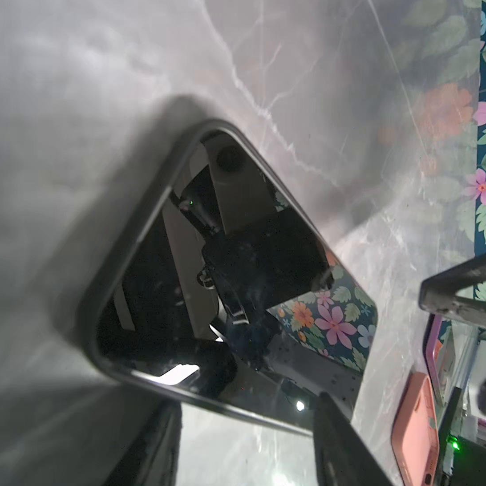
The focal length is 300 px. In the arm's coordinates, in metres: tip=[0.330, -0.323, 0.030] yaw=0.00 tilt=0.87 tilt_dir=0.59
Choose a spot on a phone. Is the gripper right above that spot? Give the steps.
Phone: pixel (226, 316)
Where the gripper would land: (218, 396)
Offset right in the picture ≈ 0.003 m
Offset up in the picture ≈ 0.026 m
Picture right, in the arm's axes = (cos(yaw), sin(yaw)) = (cos(0.00), sin(0.00)) = (1.000, 0.000)
Picture up, in the arm's axes = (-sin(yaw), cos(yaw)) = (0.000, 1.000)
Move = offset right * picture right + offset up * picture up = 0.003 * (1.000, 0.000) + 0.026 * (0.000, 1.000) = (0.003, 0.026) m
Goal = tip + move = (0.330, -0.323) + (0.003, 0.026) = (0.333, -0.297) m
Distance to move = sqrt(0.003^2 + 0.026^2) = 0.026 m
Lined up (within 0.02 m)? 0.026 >= 0.02, so no
